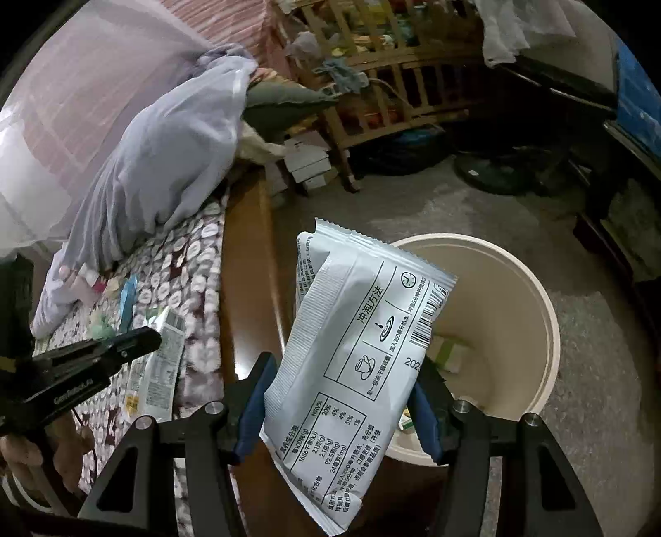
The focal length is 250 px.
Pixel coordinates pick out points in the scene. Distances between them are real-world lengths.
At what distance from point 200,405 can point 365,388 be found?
15.1 centimetres

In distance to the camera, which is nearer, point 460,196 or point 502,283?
point 502,283

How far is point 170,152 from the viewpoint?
27.5cm

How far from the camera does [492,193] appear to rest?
771 mm

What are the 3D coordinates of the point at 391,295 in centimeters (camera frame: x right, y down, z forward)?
(2.3, 0.1, 9.9)

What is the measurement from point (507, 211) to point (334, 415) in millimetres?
932

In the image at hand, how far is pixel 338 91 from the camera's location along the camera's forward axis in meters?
0.65

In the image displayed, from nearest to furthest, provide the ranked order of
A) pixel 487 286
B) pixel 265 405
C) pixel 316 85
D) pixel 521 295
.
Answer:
pixel 265 405 < pixel 521 295 < pixel 487 286 < pixel 316 85

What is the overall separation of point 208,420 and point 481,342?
441 mm

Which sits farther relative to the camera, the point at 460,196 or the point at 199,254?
the point at 460,196

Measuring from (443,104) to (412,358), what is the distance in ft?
3.56

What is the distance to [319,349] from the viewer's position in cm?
9.5

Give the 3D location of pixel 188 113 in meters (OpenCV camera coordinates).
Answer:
(-0.209, -0.260, 0.256)

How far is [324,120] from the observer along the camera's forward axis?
0.78m

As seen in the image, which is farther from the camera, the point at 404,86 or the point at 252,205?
the point at 404,86

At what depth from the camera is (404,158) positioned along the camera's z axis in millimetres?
890

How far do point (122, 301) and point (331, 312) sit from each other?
44.2cm

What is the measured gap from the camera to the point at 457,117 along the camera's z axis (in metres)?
0.78

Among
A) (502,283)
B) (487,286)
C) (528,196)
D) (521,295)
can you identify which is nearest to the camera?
(521,295)

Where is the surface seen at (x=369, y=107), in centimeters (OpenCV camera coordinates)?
(13.5, -68.4, 75.1)

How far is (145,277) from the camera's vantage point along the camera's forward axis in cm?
36.7

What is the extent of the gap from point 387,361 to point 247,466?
143 millimetres

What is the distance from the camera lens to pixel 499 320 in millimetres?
311
